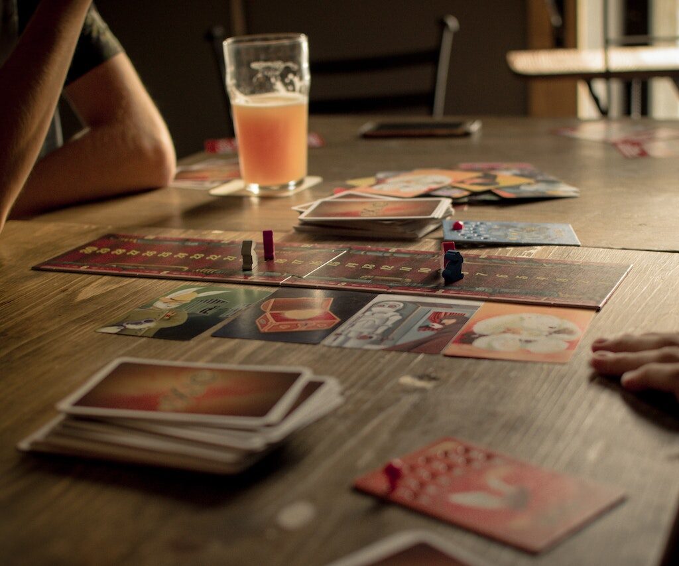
**is the blue card at (x=510, y=233) closer than 200 centimetres to the camera
True or false?**
true

**is the tall drinking glass closer than 50 centimetres to the camera
True or false?**
false

**is the red card with dots at (x=490, y=493) closer than 40 centimetres to the camera
True or false?**
false

